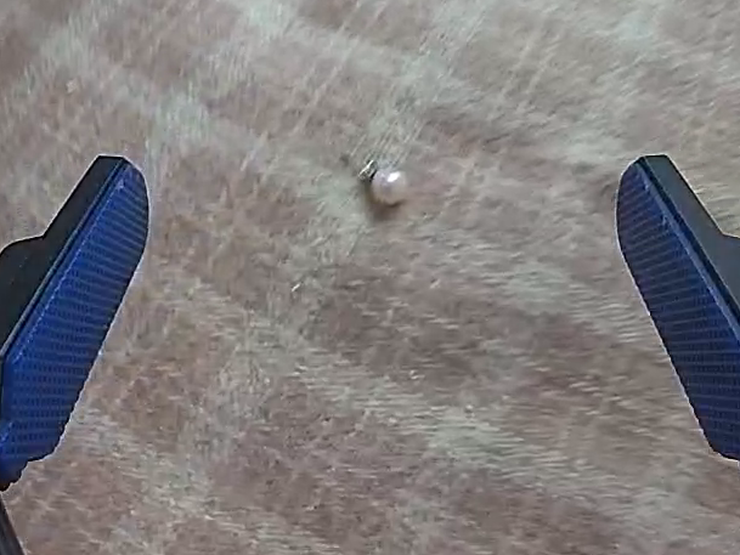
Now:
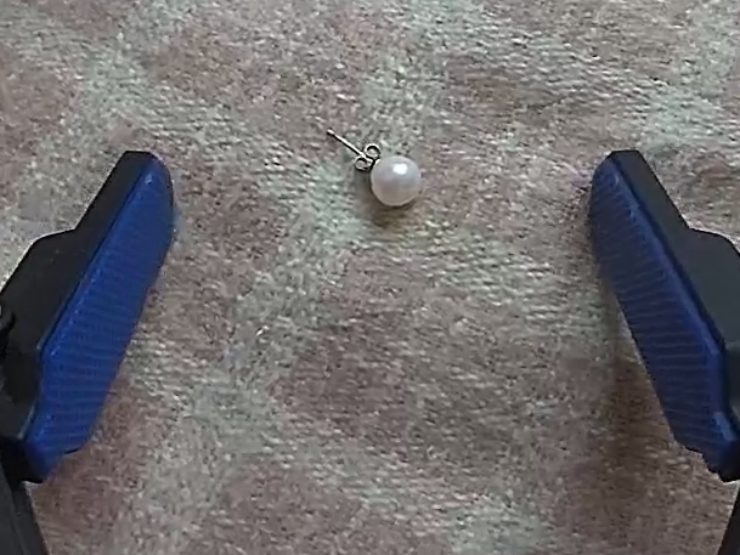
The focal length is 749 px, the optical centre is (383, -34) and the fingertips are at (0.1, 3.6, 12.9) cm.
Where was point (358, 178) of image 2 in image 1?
[363, 186]
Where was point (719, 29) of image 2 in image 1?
[624, 89]
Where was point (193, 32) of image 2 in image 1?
[246, 83]
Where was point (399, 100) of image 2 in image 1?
[392, 134]
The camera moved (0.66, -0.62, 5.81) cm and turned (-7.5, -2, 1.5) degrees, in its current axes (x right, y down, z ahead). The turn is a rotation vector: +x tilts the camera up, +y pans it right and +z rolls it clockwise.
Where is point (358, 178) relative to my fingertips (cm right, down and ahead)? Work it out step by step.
Match in image 1: (363, 186)
Lens distortion: small
With the camera's turn undone = (363, 186) rotated by (7.5, 2, -1.5) degrees = (394, 83)
Shift in y = 83 − 178 = -95 px
Pixels from centre = 83 − (-34) = 117 px
Depth = (focal length × move down − pixels from centre × move ahead) ÷ shift = (749 × (-0.62) − 117 × 5.81) ÷ (-95) = (-464.38 − 679.77) ÷ (-95) = -1144.15 ÷ (-95) = 12.0 cm
Right of the camera = (x − centre x) × depth ÷ focal length = (358 − 383) × 12.0 ÷ 749 = -0.4 cm
Down from the camera = (y − centre y) × depth ÷ focal length = (178 − (-34)) × 12.0 ÷ 749 = 3.4 cm
Offset = (right, down, depth) − fingertips = (-0.4, 3.4, 12.0) − (0.1, 3.6, 12.9) = (-0.5, -0.2, -0.9) cm
Between the fingers? yes
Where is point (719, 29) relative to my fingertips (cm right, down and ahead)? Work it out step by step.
Match in image 1: (624, 89)
Lens distortion: too large to triangulate
Estimated depth ≈ 13.5 cm
Right of the camera ≈ 6.6 cm
Down from the camera ≈ 1.2 cm
Offset = (right, down, depth) − fingertips = (6.6, 1.2, 13.5) − (0.1, 3.6, 12.9) = (6.5, -2.4, 0.6) cm
Between the fingers? no
